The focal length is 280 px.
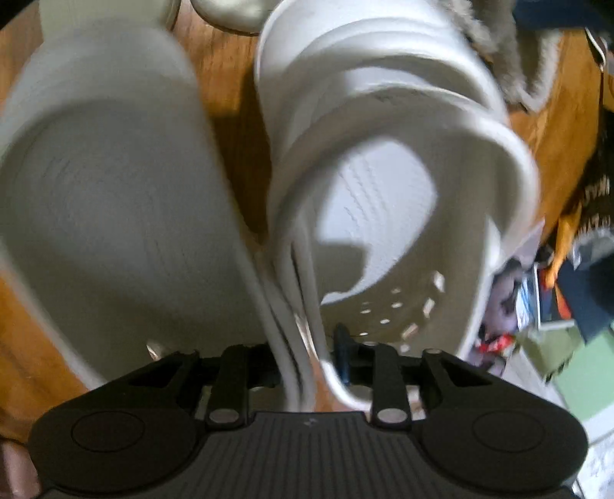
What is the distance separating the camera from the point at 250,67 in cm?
18.7

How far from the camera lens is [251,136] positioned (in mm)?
226

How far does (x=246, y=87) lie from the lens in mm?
197

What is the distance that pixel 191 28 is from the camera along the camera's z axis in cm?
14.7

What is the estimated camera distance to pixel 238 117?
0.212 m

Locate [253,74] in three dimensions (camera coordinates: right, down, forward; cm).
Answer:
(-3.6, -14.9, 19.2)

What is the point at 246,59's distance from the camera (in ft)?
0.596

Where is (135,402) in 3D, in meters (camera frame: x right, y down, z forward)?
(-0.038, 0.032, 0.052)

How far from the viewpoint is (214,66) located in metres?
0.177

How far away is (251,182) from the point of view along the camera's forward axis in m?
0.257

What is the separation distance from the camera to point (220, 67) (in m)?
0.179
